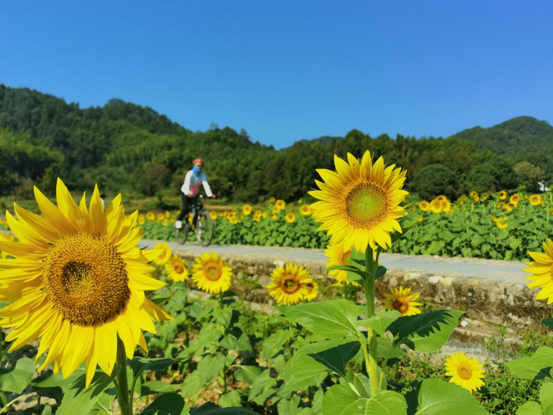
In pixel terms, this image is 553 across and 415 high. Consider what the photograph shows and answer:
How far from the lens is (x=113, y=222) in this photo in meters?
0.99

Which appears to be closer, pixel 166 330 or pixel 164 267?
pixel 166 330

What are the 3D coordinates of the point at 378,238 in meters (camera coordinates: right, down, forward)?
(0.34, 0.10, 1.25)

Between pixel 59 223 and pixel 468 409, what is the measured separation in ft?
3.99

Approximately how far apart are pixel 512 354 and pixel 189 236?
884 cm

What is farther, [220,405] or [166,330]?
[166,330]

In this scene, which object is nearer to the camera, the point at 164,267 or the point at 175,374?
the point at 175,374

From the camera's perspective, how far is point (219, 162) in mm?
64125

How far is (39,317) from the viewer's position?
3.39 ft

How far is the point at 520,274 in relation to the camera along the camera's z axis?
3.67 meters

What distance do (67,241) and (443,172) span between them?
26951 millimetres

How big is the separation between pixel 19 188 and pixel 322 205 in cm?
6479

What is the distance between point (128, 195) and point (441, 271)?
5704cm

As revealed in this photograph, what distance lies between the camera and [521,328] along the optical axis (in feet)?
9.87

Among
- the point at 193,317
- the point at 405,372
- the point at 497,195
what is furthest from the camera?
the point at 497,195

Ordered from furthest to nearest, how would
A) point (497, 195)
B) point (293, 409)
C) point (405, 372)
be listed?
point (497, 195) → point (405, 372) → point (293, 409)

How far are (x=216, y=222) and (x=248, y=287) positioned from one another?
6.01m

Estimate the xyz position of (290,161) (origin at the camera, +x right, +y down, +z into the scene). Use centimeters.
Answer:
(172, -554, 4556)

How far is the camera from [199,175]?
862 centimetres

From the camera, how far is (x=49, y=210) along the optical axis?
1.00 metres

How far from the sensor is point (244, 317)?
3.06 meters

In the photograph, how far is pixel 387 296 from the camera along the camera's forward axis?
2.19 m

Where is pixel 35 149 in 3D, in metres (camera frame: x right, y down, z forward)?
(-50.43, -12.13, 79.88)
